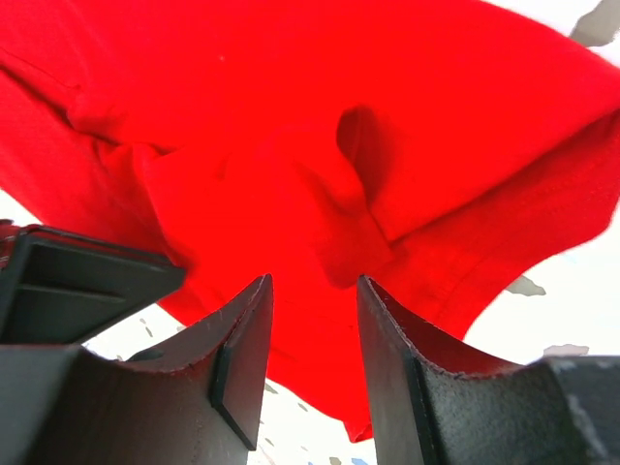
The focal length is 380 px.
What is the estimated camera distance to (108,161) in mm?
235

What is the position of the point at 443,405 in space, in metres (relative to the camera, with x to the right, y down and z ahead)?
(0.017, 0.023, 0.052)

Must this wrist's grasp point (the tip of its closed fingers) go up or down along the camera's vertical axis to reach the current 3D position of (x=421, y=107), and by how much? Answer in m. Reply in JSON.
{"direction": "up", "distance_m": 0.068}

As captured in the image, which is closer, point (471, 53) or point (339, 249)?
point (471, 53)

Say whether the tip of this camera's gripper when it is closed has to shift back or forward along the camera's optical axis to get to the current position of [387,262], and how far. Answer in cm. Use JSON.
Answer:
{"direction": "forward", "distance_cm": 3.1}

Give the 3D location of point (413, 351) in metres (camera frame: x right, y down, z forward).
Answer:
(0.019, 0.023, 0.076)

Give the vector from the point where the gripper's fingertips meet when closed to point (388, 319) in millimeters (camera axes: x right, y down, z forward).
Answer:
(20, 3, -51)

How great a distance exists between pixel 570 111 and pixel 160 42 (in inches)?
7.25

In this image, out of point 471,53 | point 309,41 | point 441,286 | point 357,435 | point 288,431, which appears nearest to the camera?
point 471,53

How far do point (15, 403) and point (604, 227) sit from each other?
17.0 centimetres

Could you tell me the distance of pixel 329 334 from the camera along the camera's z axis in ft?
0.740

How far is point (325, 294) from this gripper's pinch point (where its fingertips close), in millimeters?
62

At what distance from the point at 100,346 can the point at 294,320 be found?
0.308m

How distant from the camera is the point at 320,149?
6.02 inches

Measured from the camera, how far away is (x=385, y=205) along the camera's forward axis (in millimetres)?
166

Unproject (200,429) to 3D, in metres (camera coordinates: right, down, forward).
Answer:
(-0.020, 0.032, 0.063)

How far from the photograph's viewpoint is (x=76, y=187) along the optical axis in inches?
10.72

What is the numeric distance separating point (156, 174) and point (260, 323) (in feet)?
0.425

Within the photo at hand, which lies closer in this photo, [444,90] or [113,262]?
[444,90]

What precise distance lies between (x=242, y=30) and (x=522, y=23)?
111 mm

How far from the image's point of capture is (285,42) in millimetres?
160

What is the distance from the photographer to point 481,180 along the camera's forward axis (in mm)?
141

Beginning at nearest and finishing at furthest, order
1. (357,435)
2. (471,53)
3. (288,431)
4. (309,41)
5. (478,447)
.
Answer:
(478,447), (471,53), (309,41), (357,435), (288,431)

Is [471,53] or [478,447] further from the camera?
[471,53]

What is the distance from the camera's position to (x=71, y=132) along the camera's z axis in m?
0.248

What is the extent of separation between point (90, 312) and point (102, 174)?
9.6 centimetres

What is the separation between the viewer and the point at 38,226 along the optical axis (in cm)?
19.8
